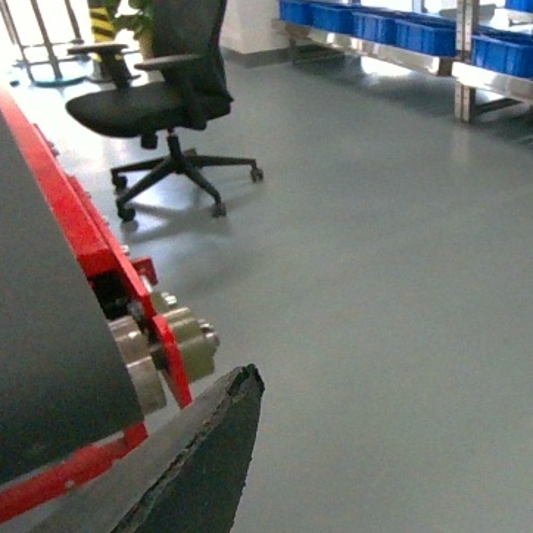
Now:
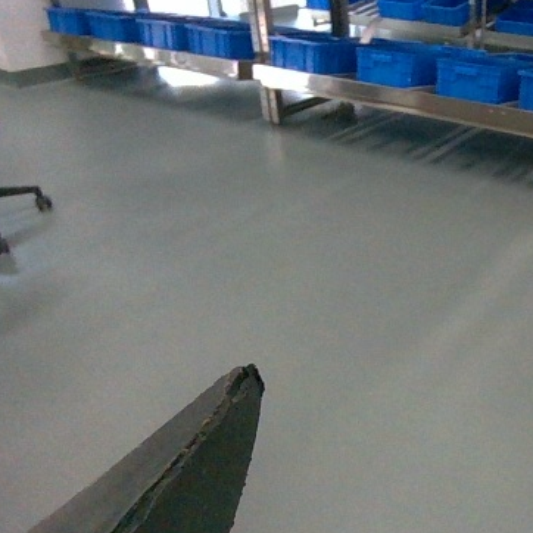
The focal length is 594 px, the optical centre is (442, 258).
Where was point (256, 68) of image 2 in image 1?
[456, 66]
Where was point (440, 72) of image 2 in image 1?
out of view
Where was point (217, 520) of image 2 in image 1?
on the gripper
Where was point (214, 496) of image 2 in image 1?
on the gripper
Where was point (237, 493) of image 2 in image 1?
on the gripper
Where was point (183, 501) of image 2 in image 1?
on the gripper
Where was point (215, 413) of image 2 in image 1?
on the gripper
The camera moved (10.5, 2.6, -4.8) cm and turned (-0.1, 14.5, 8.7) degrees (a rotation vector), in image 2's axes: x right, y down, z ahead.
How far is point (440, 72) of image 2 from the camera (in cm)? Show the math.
In image 1: out of view, so can't triangulate
Depth by eye ~ 253.7 cm
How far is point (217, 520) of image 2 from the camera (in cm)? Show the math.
In image 1: it moves with the camera, so can't triangulate
Depth by eye ~ 8.5 cm
